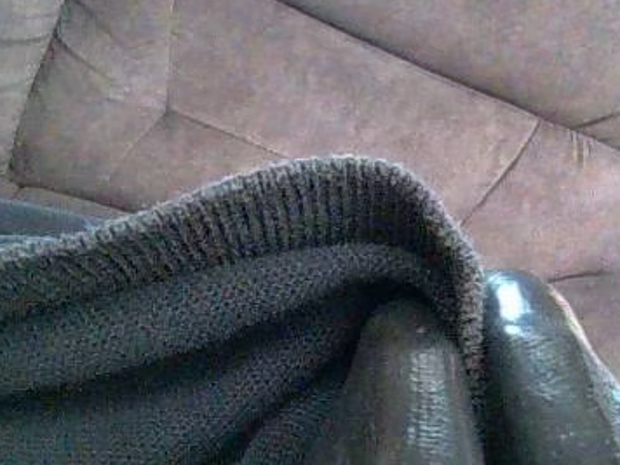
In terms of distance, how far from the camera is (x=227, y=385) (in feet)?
0.281

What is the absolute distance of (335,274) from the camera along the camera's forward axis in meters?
0.085

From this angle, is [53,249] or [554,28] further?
[554,28]

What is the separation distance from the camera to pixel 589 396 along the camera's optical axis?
2.47 inches

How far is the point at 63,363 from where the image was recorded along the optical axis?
0.282 ft

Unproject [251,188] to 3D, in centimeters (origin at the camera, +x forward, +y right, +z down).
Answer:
(8.2, -0.7, -0.5)

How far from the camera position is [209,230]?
0.084 meters

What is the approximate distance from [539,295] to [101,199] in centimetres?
87.0

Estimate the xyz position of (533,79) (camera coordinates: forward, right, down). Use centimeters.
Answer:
(97.3, 30.5, -20.9)

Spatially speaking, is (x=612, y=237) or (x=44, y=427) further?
(x=612, y=237)

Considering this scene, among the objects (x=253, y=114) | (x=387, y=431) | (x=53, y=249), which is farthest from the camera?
(x=253, y=114)

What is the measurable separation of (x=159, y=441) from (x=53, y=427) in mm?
14

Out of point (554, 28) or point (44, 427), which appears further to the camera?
point (554, 28)

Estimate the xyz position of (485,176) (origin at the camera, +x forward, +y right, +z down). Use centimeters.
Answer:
(97.9, 24.1, -7.7)

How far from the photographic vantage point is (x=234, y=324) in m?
0.086

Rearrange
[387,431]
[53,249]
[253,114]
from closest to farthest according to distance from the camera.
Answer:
[387,431]
[53,249]
[253,114]

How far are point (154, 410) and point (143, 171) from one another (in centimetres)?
83.3

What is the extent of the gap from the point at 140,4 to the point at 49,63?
12.9cm

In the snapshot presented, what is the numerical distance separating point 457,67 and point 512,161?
15.2 cm

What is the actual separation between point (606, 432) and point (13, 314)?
69 millimetres

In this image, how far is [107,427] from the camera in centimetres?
8.5

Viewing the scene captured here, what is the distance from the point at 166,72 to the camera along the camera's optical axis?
0.875m

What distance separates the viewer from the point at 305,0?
35.57 inches
